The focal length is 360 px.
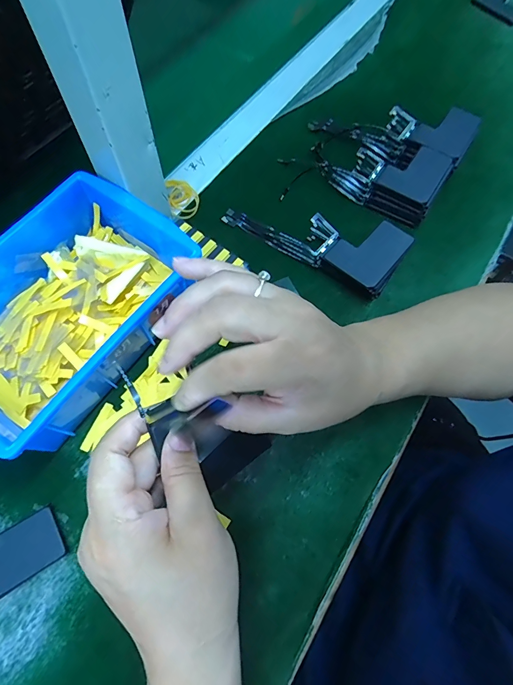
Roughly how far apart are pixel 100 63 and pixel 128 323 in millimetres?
161

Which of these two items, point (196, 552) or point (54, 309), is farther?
point (54, 309)

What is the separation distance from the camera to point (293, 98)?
45.2 centimetres

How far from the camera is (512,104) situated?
1.693 feet

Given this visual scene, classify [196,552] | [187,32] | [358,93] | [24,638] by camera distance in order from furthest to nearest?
[187,32] > [358,93] > [24,638] > [196,552]

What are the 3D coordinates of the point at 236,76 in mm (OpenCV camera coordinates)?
(-93, -1238, 1669)

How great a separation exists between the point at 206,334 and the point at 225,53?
189.6cm

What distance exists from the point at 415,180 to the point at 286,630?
42.9 centimetres

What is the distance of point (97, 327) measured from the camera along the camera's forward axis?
29.5 centimetres

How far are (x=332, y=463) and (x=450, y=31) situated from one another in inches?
24.85

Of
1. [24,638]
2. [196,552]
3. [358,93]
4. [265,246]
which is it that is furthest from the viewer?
[358,93]

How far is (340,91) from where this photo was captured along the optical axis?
0.46m

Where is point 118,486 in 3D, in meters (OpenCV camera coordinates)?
(-0.063, 0.066, 0.164)

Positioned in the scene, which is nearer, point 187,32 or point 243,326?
point 243,326

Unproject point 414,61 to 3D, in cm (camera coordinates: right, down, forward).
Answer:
(22.6, -40.1, 51.2)

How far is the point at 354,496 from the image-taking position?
0.27m

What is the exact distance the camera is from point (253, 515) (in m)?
0.27

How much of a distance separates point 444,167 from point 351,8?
1.168 ft

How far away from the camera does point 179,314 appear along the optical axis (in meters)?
0.18

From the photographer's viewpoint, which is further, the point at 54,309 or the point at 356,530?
the point at 54,309

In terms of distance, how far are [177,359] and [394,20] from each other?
2.061ft

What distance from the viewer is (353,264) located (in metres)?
0.33

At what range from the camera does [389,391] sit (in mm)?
214
